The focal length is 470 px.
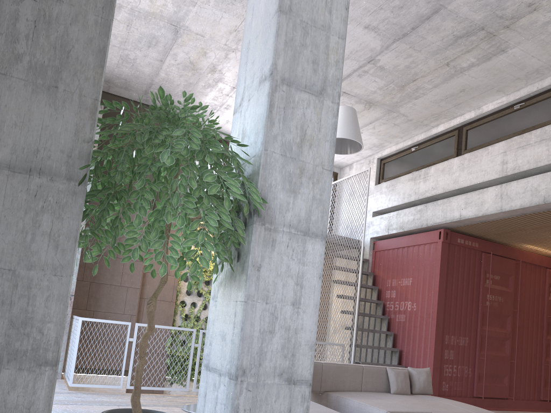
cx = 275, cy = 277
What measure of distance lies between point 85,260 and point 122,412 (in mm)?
747

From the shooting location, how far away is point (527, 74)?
6.74 m

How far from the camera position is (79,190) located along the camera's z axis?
1872mm

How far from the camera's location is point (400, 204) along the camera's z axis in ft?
30.2

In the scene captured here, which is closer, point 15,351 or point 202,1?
point 15,351

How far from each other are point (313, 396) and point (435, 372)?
3039 mm

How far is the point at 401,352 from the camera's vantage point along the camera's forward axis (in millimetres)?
8760

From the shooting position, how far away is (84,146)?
1.89 metres

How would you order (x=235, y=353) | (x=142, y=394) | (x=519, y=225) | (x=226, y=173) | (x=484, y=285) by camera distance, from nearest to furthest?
(x=226, y=173) → (x=235, y=353) → (x=142, y=394) → (x=519, y=225) → (x=484, y=285)

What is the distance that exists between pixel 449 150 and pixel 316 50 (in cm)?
674

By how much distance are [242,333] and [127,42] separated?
650cm

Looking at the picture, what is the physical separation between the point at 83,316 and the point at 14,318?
7.01m

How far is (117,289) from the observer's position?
8581 mm

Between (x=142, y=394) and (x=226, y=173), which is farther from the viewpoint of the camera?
(x=142, y=394)

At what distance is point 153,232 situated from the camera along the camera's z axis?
1907 mm

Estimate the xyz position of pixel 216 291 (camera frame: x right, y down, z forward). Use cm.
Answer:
(-32, 7, 254)

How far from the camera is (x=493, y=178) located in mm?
7335

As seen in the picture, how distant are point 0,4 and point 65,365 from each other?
6.63 metres

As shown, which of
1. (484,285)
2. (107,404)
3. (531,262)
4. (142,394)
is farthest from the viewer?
(531,262)

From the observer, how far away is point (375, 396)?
5697 mm

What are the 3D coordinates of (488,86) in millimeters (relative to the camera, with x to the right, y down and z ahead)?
(3223, -2898, 7147)

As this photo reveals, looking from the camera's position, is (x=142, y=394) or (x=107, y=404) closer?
(x=107, y=404)

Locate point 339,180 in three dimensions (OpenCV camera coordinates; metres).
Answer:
(1.28, -1.94, 9.43)
